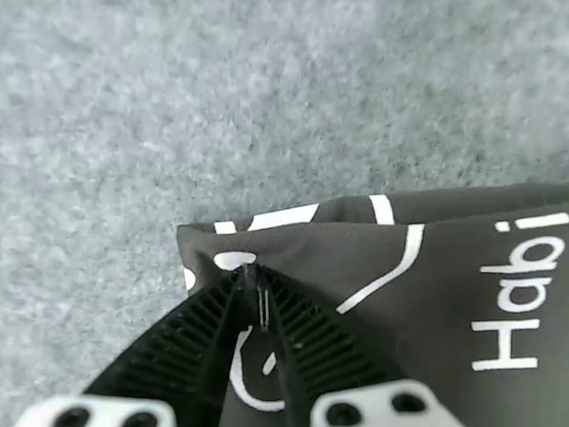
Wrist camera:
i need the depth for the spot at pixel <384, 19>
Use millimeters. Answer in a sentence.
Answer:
From the viewpoint of this photo, the spot at pixel <384, 19> is 139 mm away.
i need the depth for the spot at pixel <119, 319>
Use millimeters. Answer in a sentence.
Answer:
From the viewpoint of this photo, the spot at pixel <119, 319> is 137 mm away.
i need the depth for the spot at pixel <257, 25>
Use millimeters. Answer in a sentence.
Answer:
From the viewpoint of this photo, the spot at pixel <257, 25> is 132 mm away.
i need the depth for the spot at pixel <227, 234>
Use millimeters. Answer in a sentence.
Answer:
From the viewpoint of this photo, the spot at pixel <227, 234> is 127 mm away.
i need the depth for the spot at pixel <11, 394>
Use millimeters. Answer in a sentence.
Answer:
From the viewpoint of this photo, the spot at pixel <11, 394> is 136 mm away.
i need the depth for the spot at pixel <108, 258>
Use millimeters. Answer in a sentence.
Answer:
From the viewpoint of this photo, the spot at pixel <108, 258> is 134 mm away.
